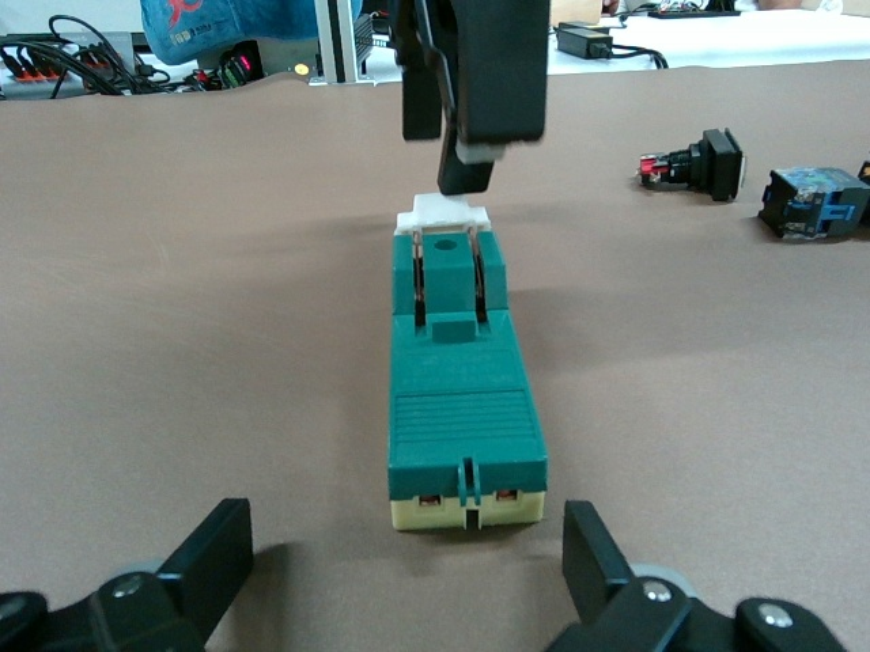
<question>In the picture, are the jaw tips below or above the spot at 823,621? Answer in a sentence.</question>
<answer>In the picture, the jaw tips are above the spot at 823,621.</answer>
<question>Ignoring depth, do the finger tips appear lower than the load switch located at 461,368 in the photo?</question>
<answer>Yes.</answer>
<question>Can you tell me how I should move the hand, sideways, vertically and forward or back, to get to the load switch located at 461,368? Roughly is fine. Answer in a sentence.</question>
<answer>Seen from the gripper's frame, the fingertips reach the load switch located at 461,368 by moving 17 millimeters right, 50 millimeters up and 7 millimeters forward.</answer>
